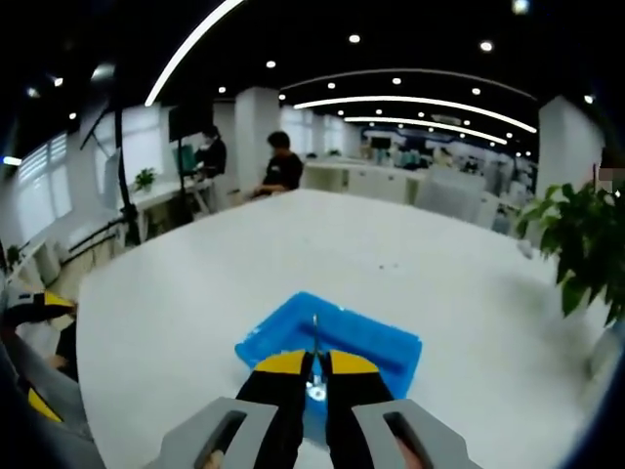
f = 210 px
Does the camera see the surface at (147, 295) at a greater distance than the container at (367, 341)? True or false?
true

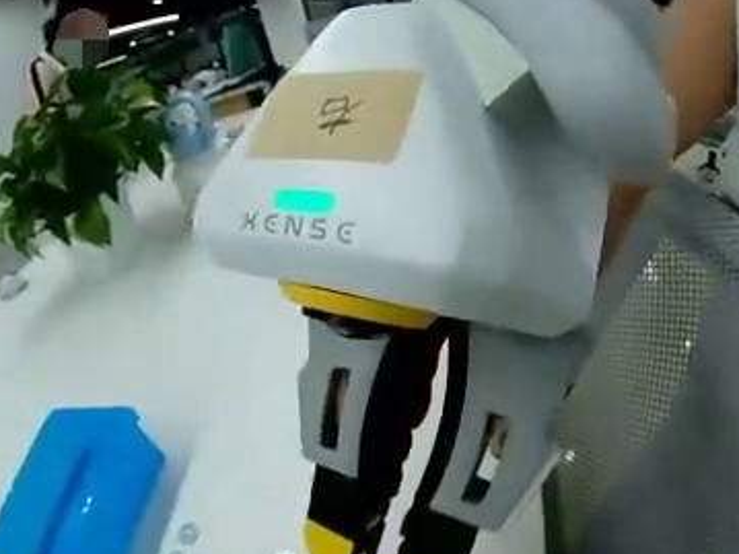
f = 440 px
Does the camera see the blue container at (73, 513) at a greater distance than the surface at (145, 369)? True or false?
false

